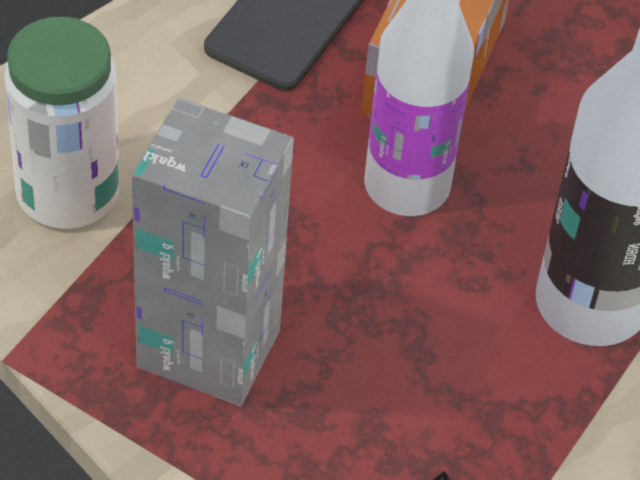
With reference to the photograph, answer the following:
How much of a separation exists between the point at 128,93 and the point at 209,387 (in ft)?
0.846

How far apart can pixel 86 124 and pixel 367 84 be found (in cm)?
22.5

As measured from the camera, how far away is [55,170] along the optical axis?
53.44 inches

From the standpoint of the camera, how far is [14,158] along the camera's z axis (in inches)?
54.33

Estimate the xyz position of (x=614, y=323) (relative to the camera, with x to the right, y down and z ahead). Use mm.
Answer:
(190, 54, 1362)

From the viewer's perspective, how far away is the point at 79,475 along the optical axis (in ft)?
7.760

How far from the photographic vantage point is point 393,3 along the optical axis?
145.0 cm

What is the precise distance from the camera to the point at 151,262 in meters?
1.251

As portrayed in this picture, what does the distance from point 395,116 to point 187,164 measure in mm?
208

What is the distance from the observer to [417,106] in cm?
134.5

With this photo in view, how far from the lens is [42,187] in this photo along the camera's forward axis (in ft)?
4.511

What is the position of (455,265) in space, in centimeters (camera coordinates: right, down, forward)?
(9.1, 1.7, 141.4)

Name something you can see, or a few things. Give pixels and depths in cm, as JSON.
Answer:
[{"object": "box", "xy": [210, 249], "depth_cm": 121.7}]

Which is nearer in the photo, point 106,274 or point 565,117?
point 106,274

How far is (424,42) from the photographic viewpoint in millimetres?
1310

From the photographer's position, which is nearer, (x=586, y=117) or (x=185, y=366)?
(x=586, y=117)

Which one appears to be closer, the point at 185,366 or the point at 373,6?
the point at 185,366

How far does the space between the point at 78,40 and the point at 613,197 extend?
348mm
